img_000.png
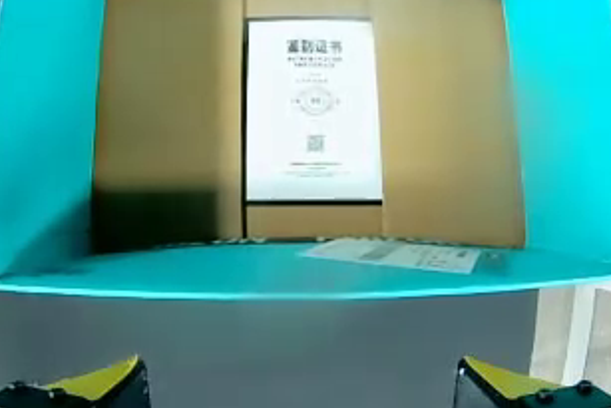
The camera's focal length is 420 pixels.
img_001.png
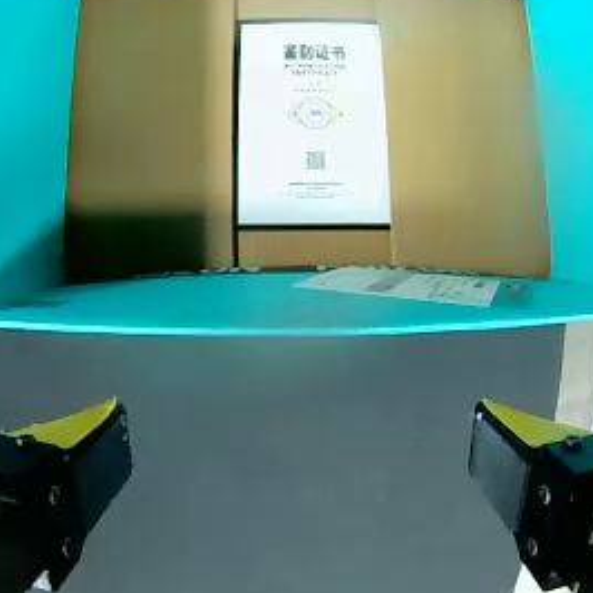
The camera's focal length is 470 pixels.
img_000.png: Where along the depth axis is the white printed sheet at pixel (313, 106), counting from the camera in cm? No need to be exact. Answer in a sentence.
From the lens, the white printed sheet at pixel (313, 106) is about 35 cm away.
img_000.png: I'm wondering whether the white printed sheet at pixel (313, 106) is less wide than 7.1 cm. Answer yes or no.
No
